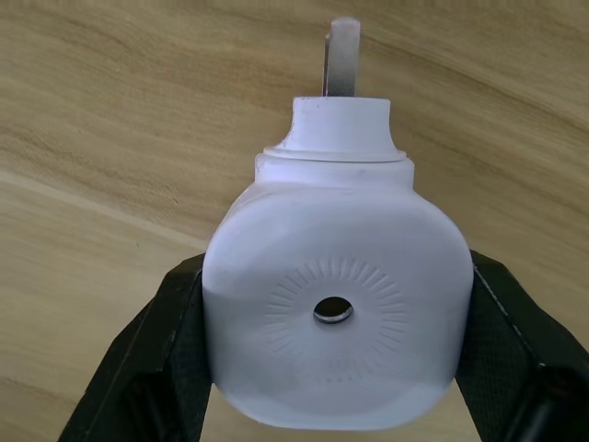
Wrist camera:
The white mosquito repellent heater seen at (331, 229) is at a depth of 0.069 m.
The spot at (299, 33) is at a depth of 0.105 m.
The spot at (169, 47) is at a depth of 0.105 m.
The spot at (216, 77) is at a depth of 0.107 m.
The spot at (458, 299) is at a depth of 0.074 m.
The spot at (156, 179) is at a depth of 0.115 m.
